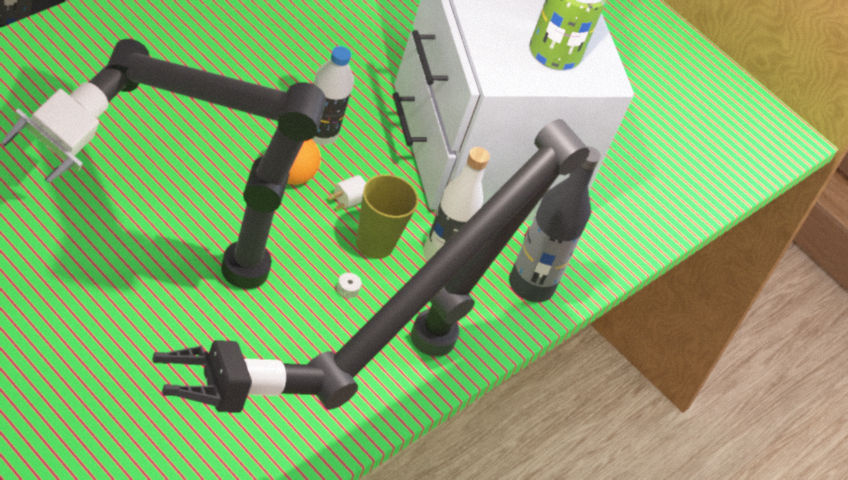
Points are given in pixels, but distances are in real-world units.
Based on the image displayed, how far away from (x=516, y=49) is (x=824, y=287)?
1672 mm

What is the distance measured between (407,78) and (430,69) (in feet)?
0.39

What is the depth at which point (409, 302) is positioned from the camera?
226.7 centimetres

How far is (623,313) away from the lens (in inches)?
144.73

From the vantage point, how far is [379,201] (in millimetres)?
2642

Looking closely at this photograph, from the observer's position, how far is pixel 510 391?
3.60 meters

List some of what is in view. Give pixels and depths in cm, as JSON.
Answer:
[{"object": "gear", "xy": [349, 285], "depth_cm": 257.9}, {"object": "charger", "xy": [348, 192], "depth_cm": 267.8}]

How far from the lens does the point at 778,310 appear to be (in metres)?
3.93

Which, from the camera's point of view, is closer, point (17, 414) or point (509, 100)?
point (17, 414)

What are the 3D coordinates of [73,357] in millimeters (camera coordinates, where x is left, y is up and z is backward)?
(488, -164, -2404)

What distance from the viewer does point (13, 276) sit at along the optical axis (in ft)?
8.10

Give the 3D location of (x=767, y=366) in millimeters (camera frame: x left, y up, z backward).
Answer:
(-759, -279, -3815)

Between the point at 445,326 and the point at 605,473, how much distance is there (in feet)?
3.67

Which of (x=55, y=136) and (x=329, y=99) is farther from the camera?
(x=329, y=99)

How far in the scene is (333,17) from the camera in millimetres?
2977

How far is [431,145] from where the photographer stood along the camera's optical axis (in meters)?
2.71

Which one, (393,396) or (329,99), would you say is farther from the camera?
(329,99)

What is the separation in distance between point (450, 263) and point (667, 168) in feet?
2.51
